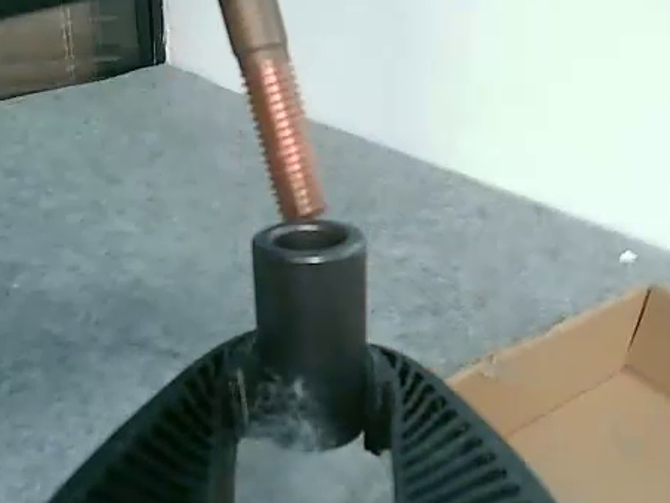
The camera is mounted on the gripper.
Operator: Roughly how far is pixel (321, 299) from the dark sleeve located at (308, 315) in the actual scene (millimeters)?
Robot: 3 millimeters
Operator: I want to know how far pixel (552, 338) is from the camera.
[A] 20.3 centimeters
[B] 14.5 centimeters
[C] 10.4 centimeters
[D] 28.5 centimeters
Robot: D
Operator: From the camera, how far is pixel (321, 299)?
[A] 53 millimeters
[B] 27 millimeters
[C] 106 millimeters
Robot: C
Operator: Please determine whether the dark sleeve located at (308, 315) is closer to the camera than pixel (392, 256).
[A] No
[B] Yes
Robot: B
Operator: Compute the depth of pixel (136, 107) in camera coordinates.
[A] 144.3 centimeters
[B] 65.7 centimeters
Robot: B
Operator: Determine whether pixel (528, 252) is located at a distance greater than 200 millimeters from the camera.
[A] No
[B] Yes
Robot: B
